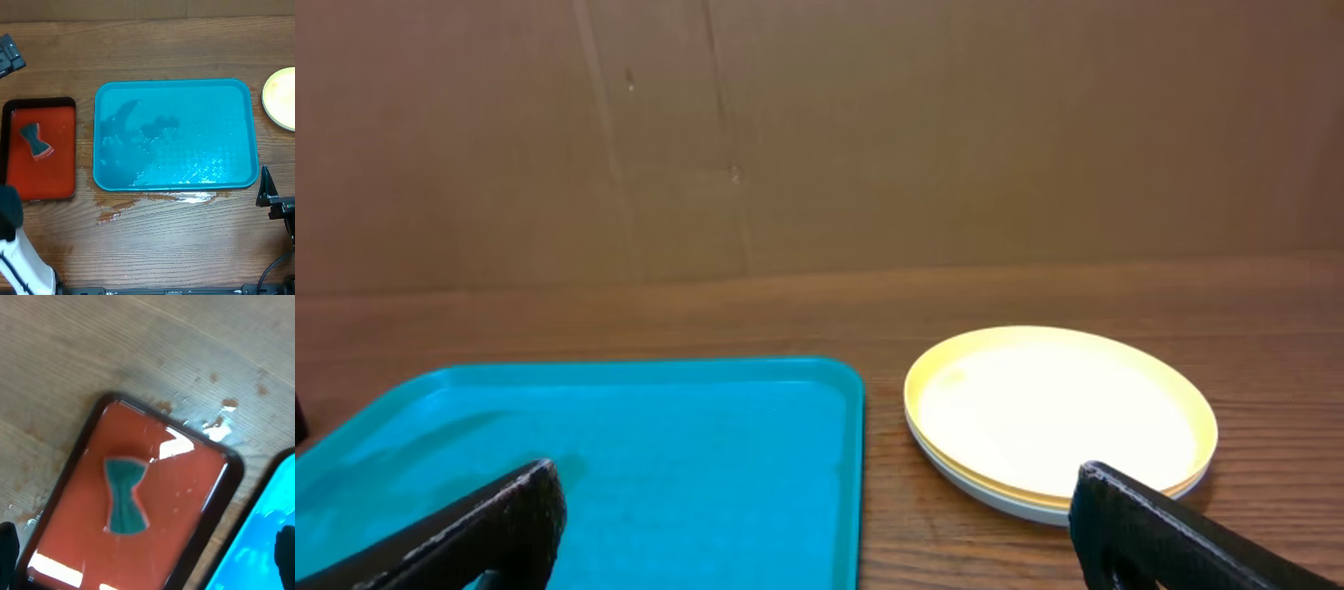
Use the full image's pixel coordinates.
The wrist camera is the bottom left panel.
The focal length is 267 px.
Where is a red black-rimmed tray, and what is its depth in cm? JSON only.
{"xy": [130, 442], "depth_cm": 32.9}
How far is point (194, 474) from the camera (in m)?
0.337
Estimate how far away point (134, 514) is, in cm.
31.5
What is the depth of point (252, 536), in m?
0.353
